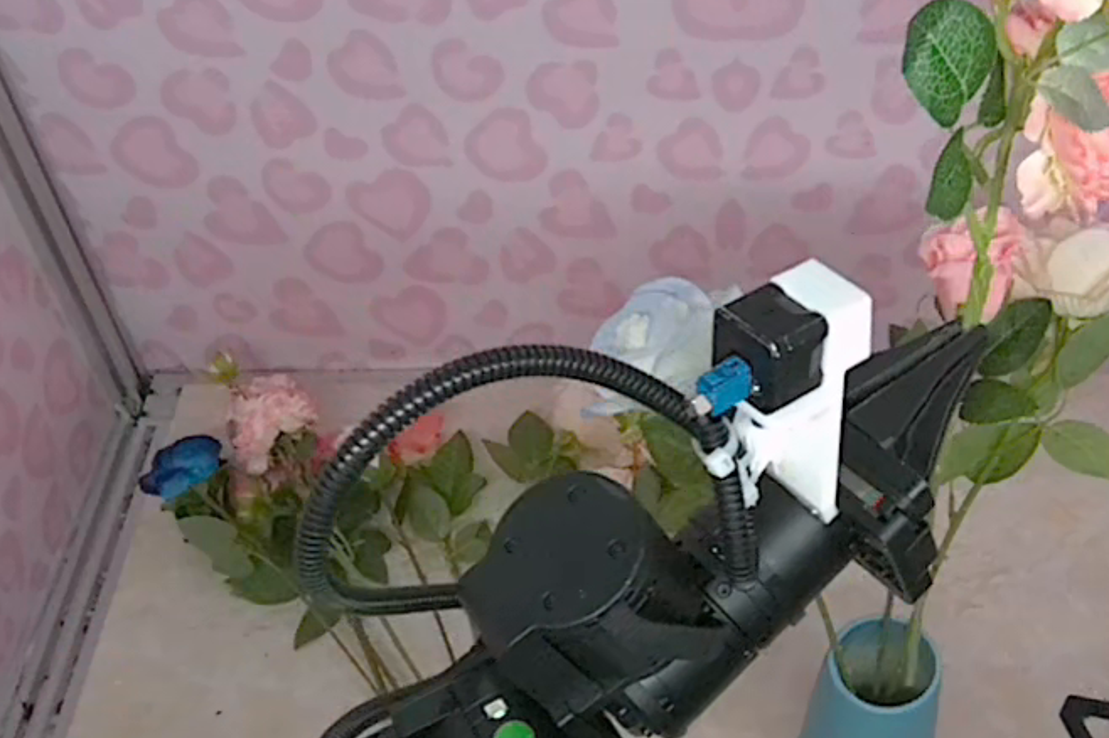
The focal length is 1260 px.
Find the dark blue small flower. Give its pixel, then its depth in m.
(187, 465), 1.070 m
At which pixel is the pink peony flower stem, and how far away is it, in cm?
(267, 410), 104.6 cm
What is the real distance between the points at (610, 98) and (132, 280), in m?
0.49
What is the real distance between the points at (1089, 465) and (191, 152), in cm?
78.7
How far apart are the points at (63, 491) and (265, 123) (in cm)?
39.5
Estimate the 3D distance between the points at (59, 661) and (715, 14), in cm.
76.0
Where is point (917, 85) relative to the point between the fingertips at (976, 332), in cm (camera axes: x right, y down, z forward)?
-4.5, -6.8, -10.5
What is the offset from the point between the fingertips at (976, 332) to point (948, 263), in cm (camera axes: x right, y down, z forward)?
2.2, -5.4, 15.2
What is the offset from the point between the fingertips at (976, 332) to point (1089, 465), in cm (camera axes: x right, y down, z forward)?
11.8, 5.1, 21.5
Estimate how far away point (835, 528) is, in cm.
47.9
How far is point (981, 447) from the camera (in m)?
0.73
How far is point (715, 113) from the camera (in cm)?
106.1
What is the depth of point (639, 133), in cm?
107.2
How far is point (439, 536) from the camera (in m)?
1.09
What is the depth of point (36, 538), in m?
1.12
